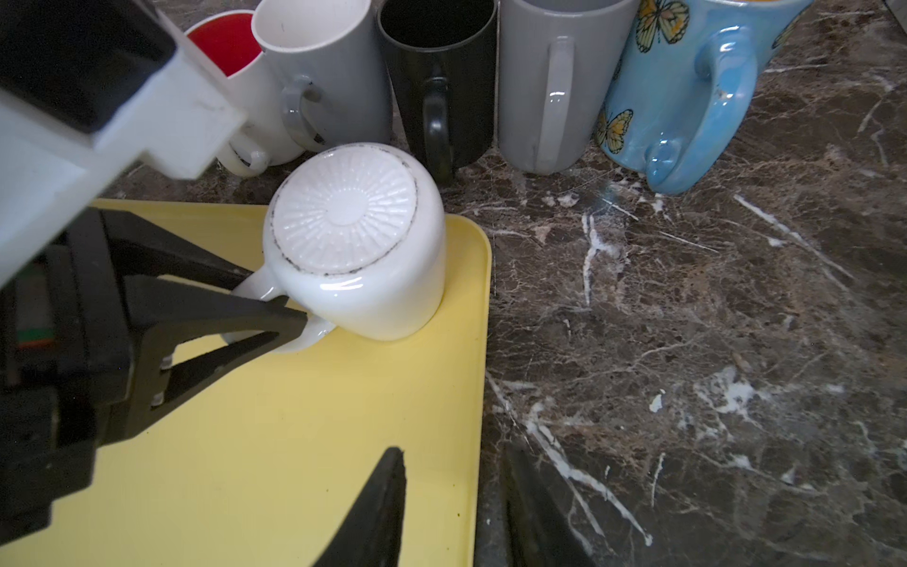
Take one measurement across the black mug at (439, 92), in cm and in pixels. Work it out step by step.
Physical size ≈ 7.2 cm
Endpoints: (394, 92), (494, 92)
Size in pixels = 494 − 394 = 100 px
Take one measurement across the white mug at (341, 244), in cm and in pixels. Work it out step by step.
Physical size ≈ 8.4 cm
Endpoints: (263, 253), (445, 234)
Size in pixels = √((445 − 263)² + (253 − 234)²) = 183 px
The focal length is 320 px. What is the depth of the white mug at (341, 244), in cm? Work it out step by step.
Depth = focal length × physical size ÷ size in pixels = 320 × 8.4 ÷ 183 = 14.7 cm
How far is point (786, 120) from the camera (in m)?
0.265
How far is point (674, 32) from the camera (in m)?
0.173
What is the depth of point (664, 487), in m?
0.177
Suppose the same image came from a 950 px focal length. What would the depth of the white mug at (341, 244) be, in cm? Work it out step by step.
Depth = focal length × physical size ÷ size in pixels = 950 × 8.4 ÷ 183 = 43.6 cm
